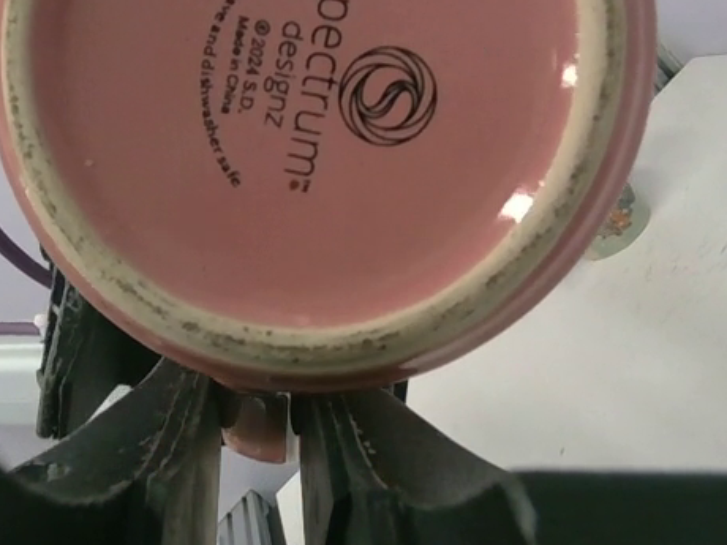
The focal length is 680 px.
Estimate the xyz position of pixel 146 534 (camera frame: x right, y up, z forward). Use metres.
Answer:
(-0.020, -0.025, 0.062)

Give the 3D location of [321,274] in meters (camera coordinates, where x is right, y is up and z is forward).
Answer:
(-0.006, 0.000, 0.097)

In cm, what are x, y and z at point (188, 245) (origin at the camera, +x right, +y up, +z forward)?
(-2.5, 0.4, 9.6)

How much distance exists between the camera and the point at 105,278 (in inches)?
3.69

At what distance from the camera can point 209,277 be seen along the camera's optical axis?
9.7 centimetres

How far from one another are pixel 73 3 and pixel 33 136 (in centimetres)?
1.9

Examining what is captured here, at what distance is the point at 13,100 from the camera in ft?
0.287

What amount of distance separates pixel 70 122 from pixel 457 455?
67mm

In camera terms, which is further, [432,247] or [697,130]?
[697,130]

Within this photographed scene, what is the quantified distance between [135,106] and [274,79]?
20 millimetres

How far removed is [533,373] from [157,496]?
59.0 cm

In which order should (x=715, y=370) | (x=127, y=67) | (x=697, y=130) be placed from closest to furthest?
(x=127, y=67), (x=715, y=370), (x=697, y=130)

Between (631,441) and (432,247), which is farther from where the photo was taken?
(631,441)

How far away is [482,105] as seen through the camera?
95 mm

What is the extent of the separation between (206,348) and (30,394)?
0.311 m

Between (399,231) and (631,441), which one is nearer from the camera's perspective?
(399,231)

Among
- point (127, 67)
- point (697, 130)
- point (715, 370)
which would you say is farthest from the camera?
point (697, 130)

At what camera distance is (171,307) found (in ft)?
0.312

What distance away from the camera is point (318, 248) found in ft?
0.318

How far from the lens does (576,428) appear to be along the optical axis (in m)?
0.546

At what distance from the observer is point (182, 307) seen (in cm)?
9.6

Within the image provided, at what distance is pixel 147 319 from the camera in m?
0.095

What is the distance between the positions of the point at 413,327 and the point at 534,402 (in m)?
0.532
